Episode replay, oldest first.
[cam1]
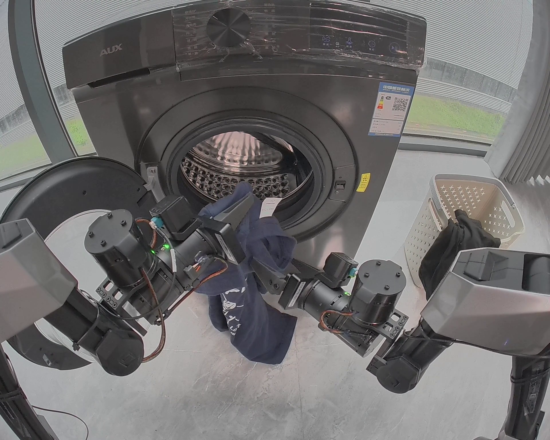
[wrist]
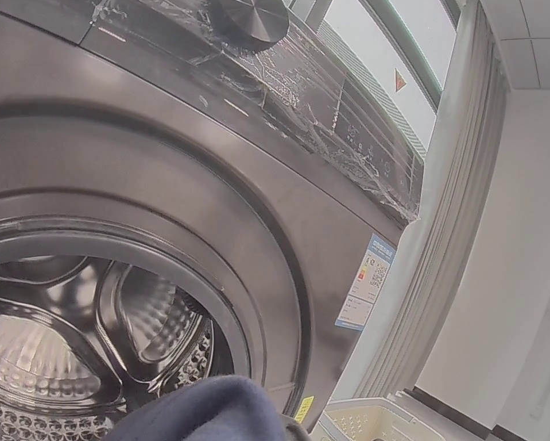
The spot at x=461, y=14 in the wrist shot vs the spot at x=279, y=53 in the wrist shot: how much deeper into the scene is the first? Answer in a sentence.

The range offset of the spot at x=461, y=14 in the wrist shot beyond the spot at x=279, y=53 in the wrist shot is 61.1 inches.

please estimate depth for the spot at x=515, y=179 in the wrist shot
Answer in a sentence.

The photo places the spot at x=515, y=179 in the wrist shot at a depth of 82.6 inches.

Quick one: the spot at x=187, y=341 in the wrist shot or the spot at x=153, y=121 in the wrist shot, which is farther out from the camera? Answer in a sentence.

Depth comparison of the spot at x=153, y=121 in the wrist shot and the spot at x=187, y=341 in the wrist shot: the farther is the spot at x=187, y=341 in the wrist shot.

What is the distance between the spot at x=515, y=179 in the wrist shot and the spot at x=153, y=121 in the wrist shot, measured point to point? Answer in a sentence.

The actual distance between the spot at x=515, y=179 in the wrist shot and the spot at x=153, y=121 in the wrist shot is close to 111.8 inches.

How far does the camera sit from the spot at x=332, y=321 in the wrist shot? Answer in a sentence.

The depth of the spot at x=332, y=321 in the wrist shot is 12.1 inches.

